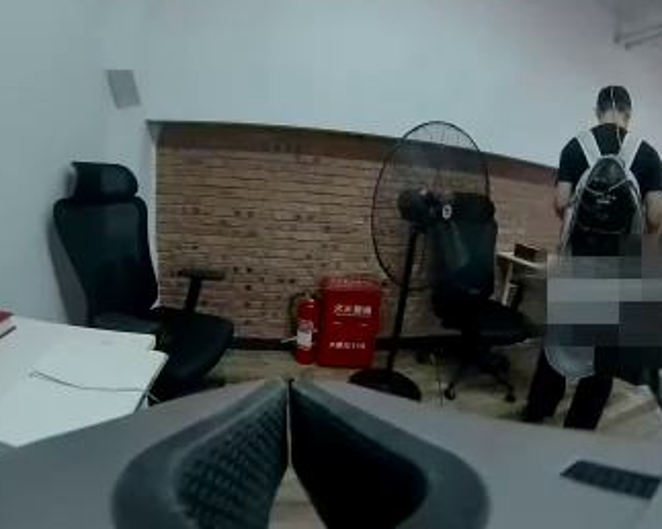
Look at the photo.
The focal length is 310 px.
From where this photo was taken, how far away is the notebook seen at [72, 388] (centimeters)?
Approximately 37.9 cm.
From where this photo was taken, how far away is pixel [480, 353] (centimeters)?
Approximately 190.5 cm.
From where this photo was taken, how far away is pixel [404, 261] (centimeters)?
Approximately 153.4 cm.
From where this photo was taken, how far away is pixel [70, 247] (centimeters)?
Approximately 88.5 cm.
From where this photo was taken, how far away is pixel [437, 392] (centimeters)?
Approximately 179.0 cm.
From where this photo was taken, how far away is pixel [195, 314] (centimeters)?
Approximately 138.1 cm.
